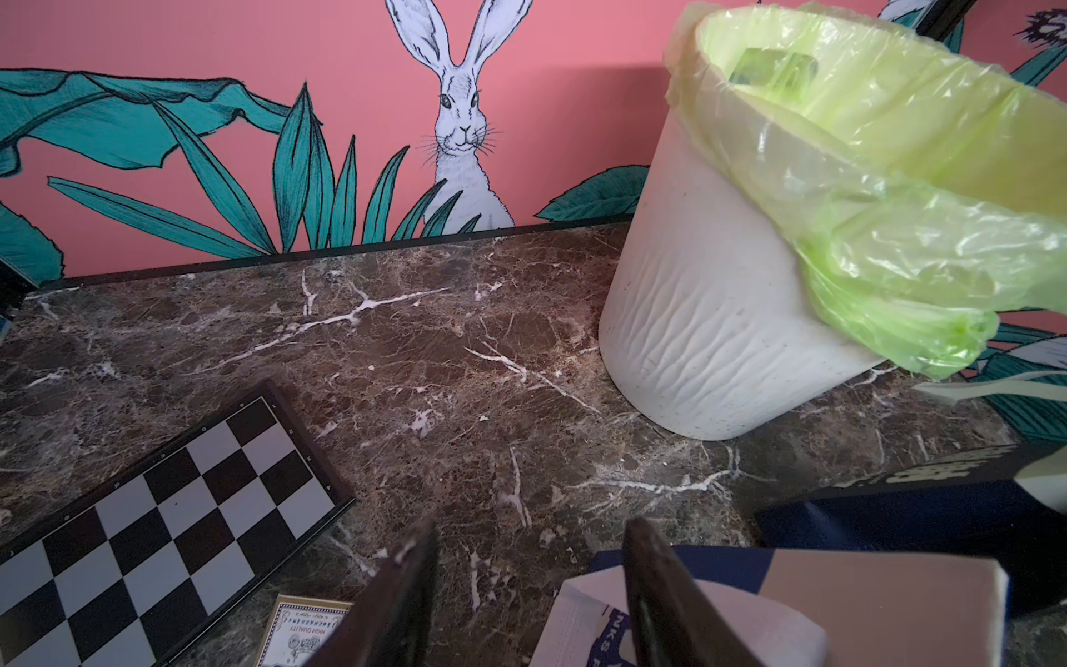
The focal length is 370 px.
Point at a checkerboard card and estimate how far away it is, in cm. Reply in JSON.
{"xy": [124, 575], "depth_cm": 26.9}
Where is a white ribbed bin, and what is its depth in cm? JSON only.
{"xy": [720, 351], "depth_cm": 29.3}
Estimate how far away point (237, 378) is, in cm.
39.0
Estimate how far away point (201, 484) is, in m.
0.307
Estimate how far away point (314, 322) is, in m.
0.438
